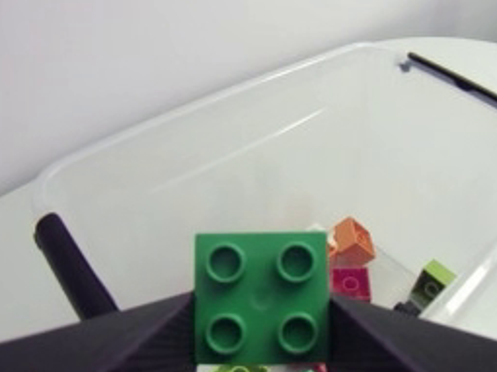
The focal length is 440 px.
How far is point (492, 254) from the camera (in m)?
0.17
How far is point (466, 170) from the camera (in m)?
0.31
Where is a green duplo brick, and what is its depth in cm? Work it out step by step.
Pixel: (264, 283)
Edge pixels: (195, 297), (328, 297)
Size in pixels = 328 - 195 = 133 px
Actual size: about 3.0 cm
Distance = focal length * actual size / size in pixels = 440 * 3.0 / 133 = 9.9 cm
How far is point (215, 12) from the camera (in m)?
0.56
